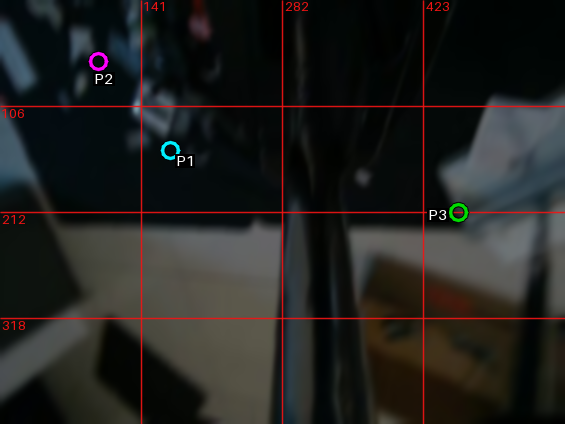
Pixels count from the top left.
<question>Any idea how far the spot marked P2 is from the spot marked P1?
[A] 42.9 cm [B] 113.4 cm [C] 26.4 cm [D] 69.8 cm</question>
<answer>C</answer>
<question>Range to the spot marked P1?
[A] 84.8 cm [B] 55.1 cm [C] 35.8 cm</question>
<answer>A</answer>
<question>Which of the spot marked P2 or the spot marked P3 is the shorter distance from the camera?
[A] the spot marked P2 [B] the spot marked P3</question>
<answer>B</answer>
